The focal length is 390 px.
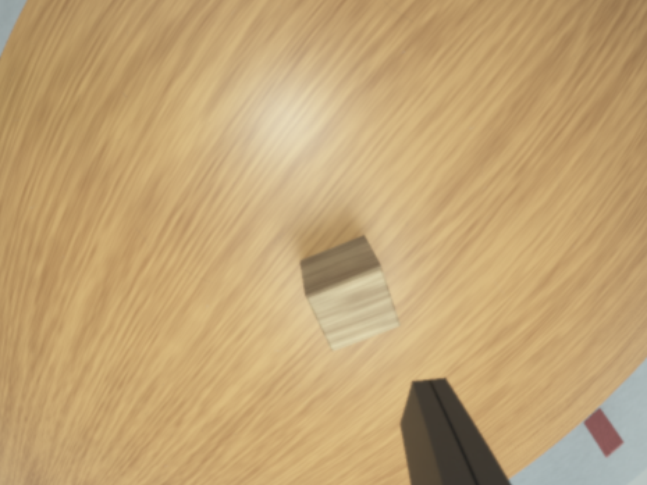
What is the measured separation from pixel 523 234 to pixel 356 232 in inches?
4.98

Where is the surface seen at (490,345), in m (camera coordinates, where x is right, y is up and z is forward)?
(0.143, -0.084, 0.297)

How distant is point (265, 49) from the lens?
18.7 cm

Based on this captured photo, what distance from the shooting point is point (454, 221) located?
0.24 metres

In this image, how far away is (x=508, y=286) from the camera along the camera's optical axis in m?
0.27

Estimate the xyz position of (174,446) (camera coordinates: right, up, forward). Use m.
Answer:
(-0.138, -0.193, 0.308)

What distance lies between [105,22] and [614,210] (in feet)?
1.26

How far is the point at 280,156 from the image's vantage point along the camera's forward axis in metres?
0.21

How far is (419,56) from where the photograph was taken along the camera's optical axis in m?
0.20

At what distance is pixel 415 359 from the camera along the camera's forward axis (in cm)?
29.1

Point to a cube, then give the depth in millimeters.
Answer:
[348, 293], 205 millimeters

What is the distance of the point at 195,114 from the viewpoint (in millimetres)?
196

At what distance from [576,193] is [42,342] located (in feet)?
1.42

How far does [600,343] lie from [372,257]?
12.03 inches

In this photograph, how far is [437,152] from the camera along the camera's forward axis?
223mm
